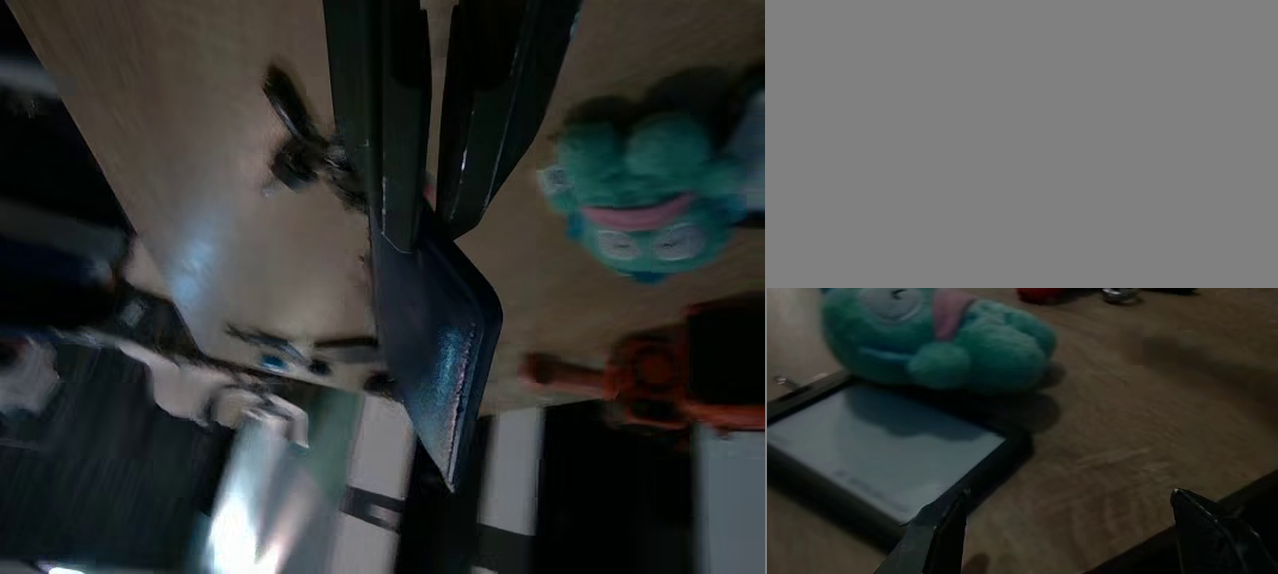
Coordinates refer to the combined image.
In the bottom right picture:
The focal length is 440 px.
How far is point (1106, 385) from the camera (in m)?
0.21
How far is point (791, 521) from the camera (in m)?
0.14
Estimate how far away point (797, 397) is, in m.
0.18
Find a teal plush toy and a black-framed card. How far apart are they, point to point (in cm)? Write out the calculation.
Teal plush toy: pixel (935, 333), depth ~ 17.6 cm
Black-framed card: pixel (875, 452), depth ~ 15.9 cm
Offset in the image plane ~ 5.2 cm
Depth offset = 17.6 - 15.9 = 1.7 cm
Distance = sqrt(offset in the image plane**2 + depth offset**2) = sqrt(5.2**2 + 1.7**2) = 5.5 cm
